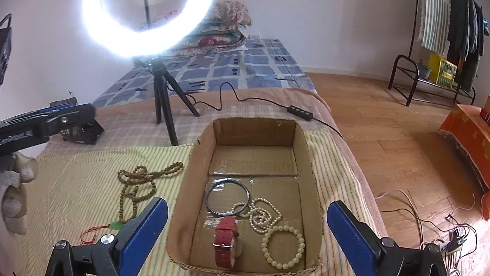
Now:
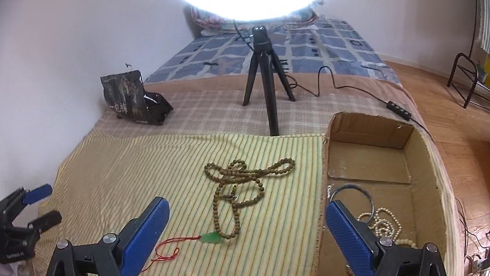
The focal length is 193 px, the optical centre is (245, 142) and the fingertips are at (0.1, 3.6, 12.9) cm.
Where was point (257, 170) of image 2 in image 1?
[154, 172]
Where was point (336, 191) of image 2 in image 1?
[213, 186]
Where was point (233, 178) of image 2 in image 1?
[136, 180]
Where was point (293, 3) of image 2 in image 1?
[175, 35]
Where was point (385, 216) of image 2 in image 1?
[262, 205]
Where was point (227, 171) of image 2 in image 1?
[132, 175]
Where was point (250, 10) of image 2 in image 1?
[145, 43]
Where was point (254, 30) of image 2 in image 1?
[151, 60]
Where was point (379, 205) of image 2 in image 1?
[256, 196]
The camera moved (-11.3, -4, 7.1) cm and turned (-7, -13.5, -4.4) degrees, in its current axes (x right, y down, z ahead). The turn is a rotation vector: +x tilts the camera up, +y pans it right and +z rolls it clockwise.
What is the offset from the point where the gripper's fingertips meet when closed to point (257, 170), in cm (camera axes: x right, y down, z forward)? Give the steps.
In image 1: (154, 172)
Lens distortion: too large to triangulate
Estimated depth ≈ 29.9 cm
Right of the camera = (x − centre x) × depth ÷ focal length = (257 − 245) × 29.9 ÷ 193 = 1.9 cm
Down from the camera = (y − centre y) × depth ÷ focal length = (170 − 142) × 29.9 ÷ 193 = 4.3 cm
Offset = (right, down, depth) − fingertips = (1.9, 4.3, 29.9) − (0.1, 3.6, 12.9) = (1.8, 0.7, 17.0) cm
Between the fingers? no
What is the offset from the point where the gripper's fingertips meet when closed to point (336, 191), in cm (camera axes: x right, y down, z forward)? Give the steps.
In image 1: (213, 186)
Lens distortion: too large to triangulate
Estimated depth ≈ 25.2 cm
Right of the camera ≈ 13.2 cm
Down from the camera ≈ 7.1 cm
Offset = (right, down, depth) − fingertips = (13.2, 7.1, 25.2) − (0.1, 3.6, 12.9) = (13.1, 3.5, 12.3) cm
Between the fingers? no
